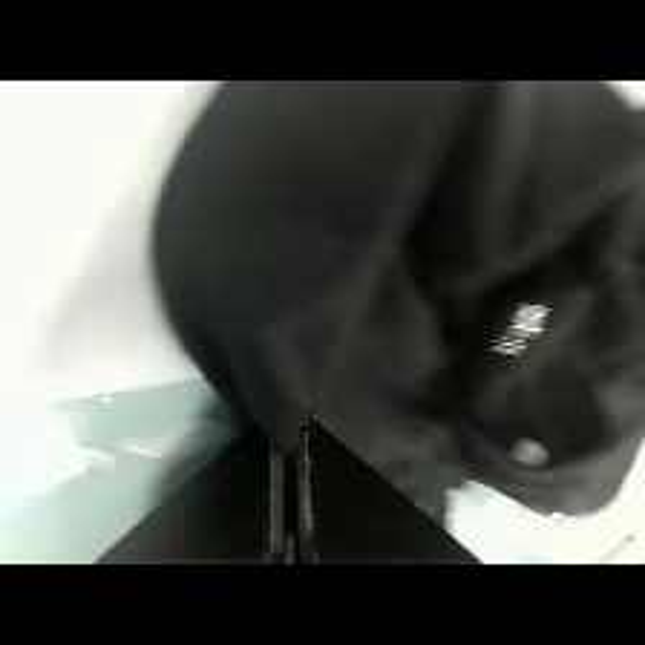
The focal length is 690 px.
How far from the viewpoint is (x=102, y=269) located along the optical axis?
149mm

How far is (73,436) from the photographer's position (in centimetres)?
16.4

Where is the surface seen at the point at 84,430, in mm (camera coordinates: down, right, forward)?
(23, -52, 166)

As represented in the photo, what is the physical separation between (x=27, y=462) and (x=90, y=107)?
8.1 cm

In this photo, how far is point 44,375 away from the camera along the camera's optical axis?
0.152m

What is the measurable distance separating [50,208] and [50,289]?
0.059 feet

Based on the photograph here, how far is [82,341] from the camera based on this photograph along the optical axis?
0.154 meters

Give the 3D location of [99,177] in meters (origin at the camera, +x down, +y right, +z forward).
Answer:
(-0.031, -0.040, 0.138)

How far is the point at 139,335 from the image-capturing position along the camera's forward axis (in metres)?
0.164

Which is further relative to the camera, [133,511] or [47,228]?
[133,511]

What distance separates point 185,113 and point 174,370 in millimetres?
64

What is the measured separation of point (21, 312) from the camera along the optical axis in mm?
142

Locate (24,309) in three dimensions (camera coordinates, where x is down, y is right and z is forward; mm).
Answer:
(-5, -57, 142)

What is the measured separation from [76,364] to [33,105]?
0.058 m

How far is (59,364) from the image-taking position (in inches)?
6.03

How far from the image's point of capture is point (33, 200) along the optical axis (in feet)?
0.431

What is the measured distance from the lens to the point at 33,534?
0.169 m

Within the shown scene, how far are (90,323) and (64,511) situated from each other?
5.2 centimetres

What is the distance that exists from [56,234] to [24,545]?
0.264ft
